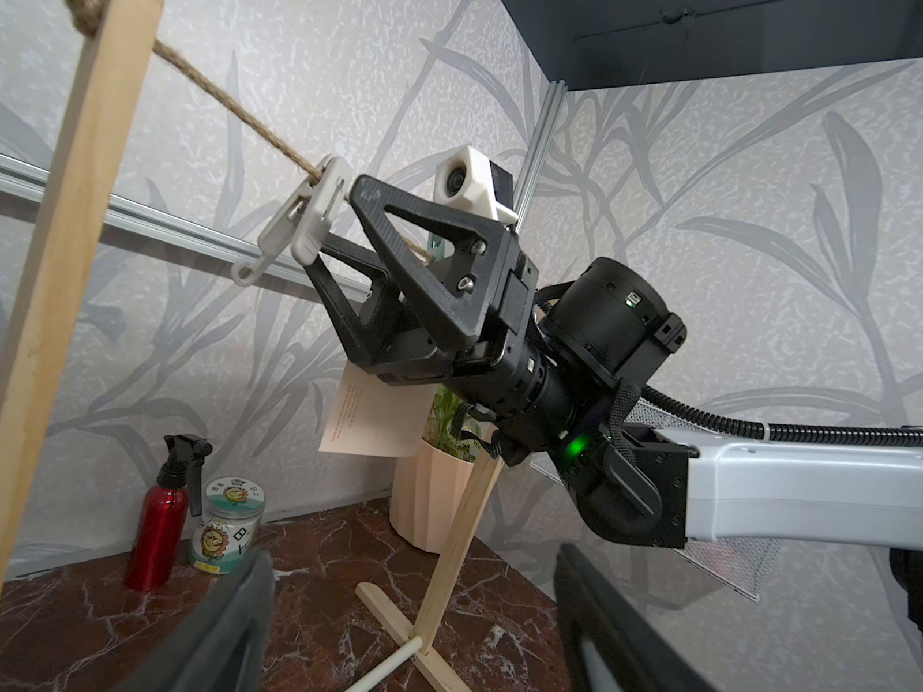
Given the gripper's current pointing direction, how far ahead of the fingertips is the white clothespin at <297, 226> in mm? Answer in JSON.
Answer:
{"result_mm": 127}
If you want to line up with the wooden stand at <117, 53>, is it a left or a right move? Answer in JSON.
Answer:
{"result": "left"}
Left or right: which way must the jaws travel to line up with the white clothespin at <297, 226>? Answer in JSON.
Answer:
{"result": "left"}
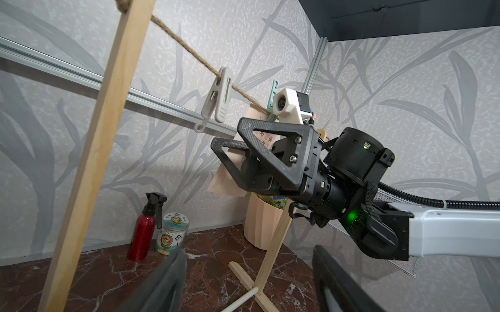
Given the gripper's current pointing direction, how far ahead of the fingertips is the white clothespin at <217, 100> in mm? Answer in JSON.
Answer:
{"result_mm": 128}
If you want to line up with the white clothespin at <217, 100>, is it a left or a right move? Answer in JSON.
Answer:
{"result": "left"}
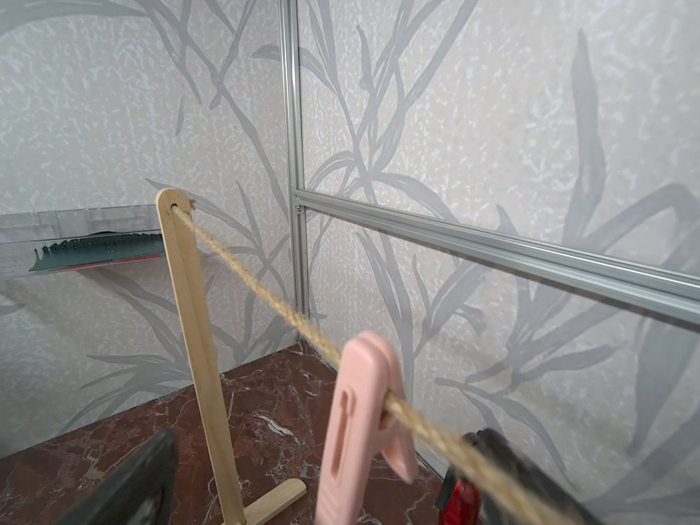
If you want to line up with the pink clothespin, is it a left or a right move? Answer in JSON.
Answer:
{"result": "right"}
